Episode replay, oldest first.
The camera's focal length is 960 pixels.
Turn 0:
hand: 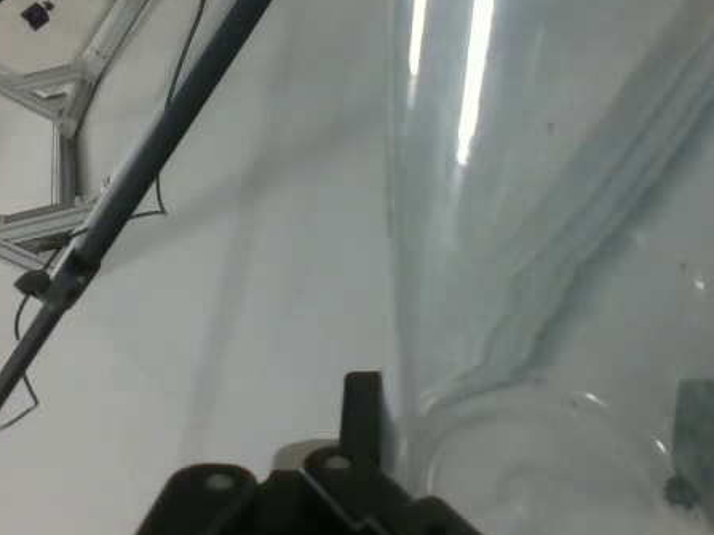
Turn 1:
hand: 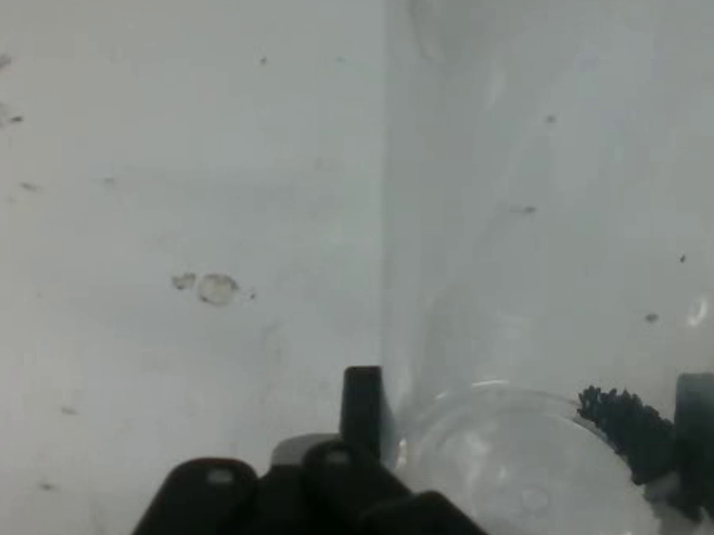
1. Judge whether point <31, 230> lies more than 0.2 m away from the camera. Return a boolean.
True
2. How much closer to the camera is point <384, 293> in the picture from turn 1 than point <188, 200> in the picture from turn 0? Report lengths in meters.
1.79 m.
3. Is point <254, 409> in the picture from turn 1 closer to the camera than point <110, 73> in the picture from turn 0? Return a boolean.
True
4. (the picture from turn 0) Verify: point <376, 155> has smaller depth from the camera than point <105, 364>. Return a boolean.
True
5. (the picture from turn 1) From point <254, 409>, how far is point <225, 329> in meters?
0.03 m.
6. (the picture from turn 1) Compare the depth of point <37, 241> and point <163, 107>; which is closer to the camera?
Point <37, 241>.
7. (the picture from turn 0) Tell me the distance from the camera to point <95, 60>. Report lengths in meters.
3.82 m.
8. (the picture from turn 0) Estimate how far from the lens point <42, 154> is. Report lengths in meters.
3.50 m.
